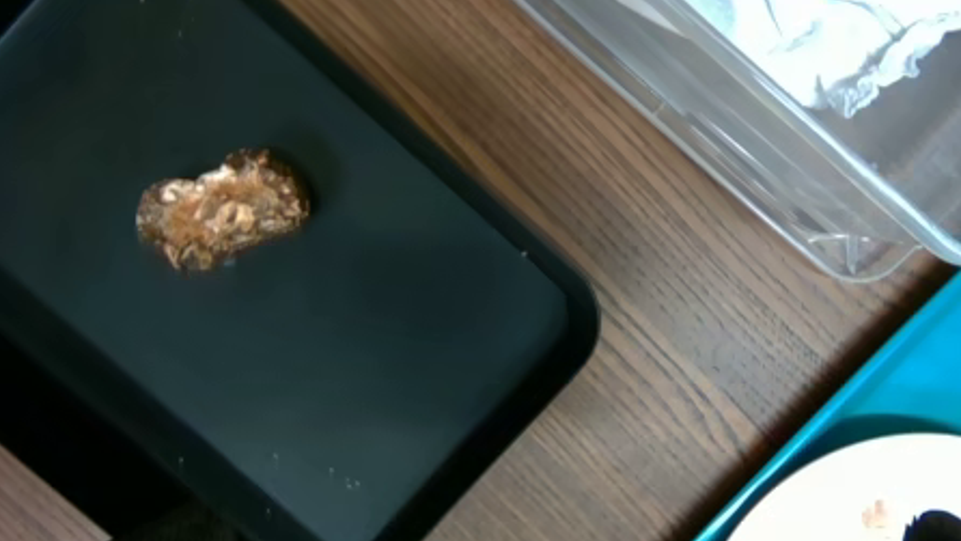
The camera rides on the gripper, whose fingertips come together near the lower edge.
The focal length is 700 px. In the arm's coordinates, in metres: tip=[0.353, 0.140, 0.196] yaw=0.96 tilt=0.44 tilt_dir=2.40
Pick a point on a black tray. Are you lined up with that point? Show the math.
Black tray: at (302, 386)
Spot straight below the gripper: (538, 362)
Gap right in the image: about -0.099 m
Gap up in the image: about -0.011 m
Image right, in the arm's axes = (cos(yaw), sin(yaw)) = (cos(0.96), sin(0.96)) = (0.574, 0.819)
Image up, in the arm's axes = (-sin(yaw), cos(yaw)) = (-0.819, 0.574)
Move = gap right * image right + gap up * image up = -0.099 * (0.574, 0.819) + (-0.011) * (-0.819, 0.574) = (-0.048, -0.087) m
New position = tip + move = (0.353, 0.140) + (-0.048, -0.087) = (0.305, 0.053) m
Length of the move = sqrt((-0.048)^2 + (-0.087)^2) = 0.099 m
Lined up (within 0.02 m)? 0.099 >= 0.02, so no
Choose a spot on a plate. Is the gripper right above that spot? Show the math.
Plate: at (824, 522)
Spot straight below the gripper: (538, 362)
Gap right in the image: about 0.122 m
Gap up in the image: about -0.067 m
Image right, in the arm's axes = (cos(yaw), sin(yaw)) = (cos(0.96), sin(0.96)) = (0.574, 0.819)
Image up, in the arm's axes = (-sin(yaw), cos(yaw)) = (-0.819, 0.574)
Move = gap right * image right + gap up * image up = 0.122 * (0.574, 0.819) + (-0.067) * (-0.819, 0.574) = (0.125, 0.061) m
New position = tip + move = (0.353, 0.140) + (0.125, 0.061) = (0.478, 0.201) m
Length of the move = sqrt(0.125^2 + 0.061^2) = 0.139 m
Lined up (within 0.02 m)? 0.139 >= 0.02, so no
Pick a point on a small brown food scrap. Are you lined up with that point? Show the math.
Small brown food scrap: at (207, 216)
Spot straight below the gripper: (538, 362)
Gap right in the image: about -0.126 m
Gap up in the image: about 0.058 m
Image right, in the arm's axes = (cos(yaw), sin(yaw)) = (cos(0.96), sin(0.96)) = (0.574, 0.819)
Image up, in the arm's axes = (-sin(yaw), cos(yaw)) = (-0.819, 0.574)
Move = gap right * image right + gap up * image up = -0.126 * (0.574, 0.819) + 0.058 * (-0.819, 0.574) = (-0.120, -0.070) m
New position = tip + move = (0.353, 0.140) + (-0.120, -0.070) = (0.233, 0.070) m
Length of the move = sqrt((-0.120)^2 + (-0.070)^2) = 0.139 m
Lined up (within 0.02 m)? 0.139 >= 0.02, so no
